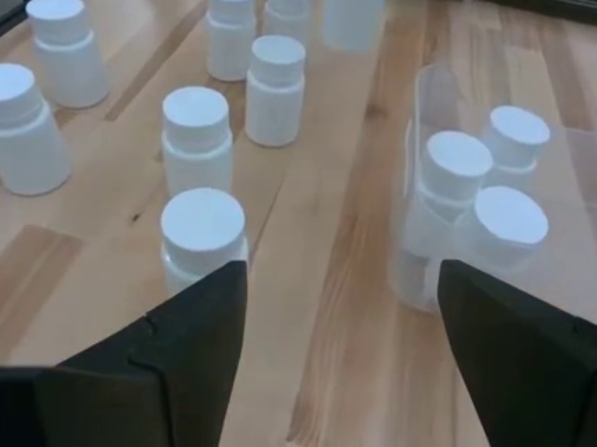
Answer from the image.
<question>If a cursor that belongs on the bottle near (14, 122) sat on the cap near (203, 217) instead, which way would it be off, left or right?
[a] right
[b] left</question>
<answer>[a]</answer>
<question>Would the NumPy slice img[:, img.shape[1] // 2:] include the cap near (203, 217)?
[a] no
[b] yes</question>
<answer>[a]</answer>
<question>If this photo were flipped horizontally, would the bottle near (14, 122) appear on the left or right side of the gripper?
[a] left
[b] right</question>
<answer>[b]</answer>
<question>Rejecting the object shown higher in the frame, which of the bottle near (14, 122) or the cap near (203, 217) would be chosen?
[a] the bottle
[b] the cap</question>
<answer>[b]</answer>
